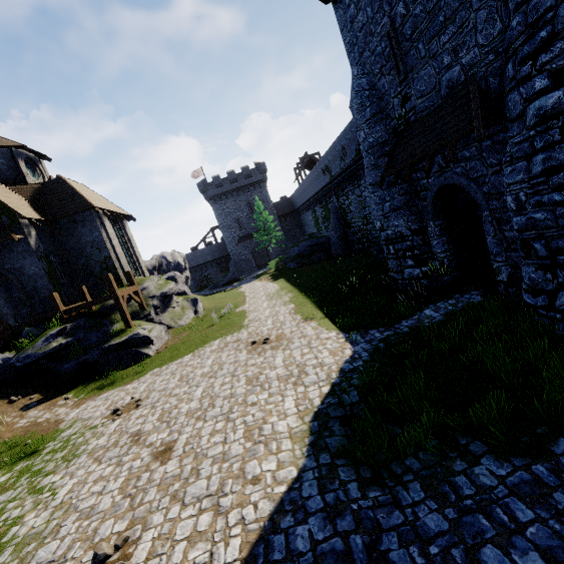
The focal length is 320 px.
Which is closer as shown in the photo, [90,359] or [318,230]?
[90,359]

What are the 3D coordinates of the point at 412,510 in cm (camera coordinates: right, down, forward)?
(186, 325, 449)

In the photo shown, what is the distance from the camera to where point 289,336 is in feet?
42.6

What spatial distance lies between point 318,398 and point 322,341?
350 cm

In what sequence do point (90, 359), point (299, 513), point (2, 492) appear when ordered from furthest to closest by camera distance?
point (90, 359) → point (2, 492) → point (299, 513)

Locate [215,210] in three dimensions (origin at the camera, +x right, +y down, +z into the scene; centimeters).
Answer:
(-1109, -1208, 5494)

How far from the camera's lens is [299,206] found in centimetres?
5283

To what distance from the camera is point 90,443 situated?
979 centimetres

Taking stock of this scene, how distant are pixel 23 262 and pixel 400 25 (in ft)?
75.0

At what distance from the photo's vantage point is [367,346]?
10.0m

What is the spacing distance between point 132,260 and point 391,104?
22.7 meters

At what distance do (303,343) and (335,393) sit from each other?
391cm

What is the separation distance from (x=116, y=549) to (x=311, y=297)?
14619 millimetres

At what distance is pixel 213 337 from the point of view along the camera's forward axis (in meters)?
17.3

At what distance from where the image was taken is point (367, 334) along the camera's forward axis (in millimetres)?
10997

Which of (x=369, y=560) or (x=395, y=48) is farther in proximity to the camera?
(x=395, y=48)

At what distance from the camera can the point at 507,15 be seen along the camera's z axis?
22.9 feet

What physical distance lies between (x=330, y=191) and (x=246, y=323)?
73.7ft

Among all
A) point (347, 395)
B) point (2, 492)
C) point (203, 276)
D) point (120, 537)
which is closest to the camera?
point (120, 537)

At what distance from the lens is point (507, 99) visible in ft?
24.0

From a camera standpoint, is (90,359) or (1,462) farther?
(90,359)

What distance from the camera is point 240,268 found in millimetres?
56073

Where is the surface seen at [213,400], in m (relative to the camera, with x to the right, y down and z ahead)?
(-1.99, 3.49, 9.59)
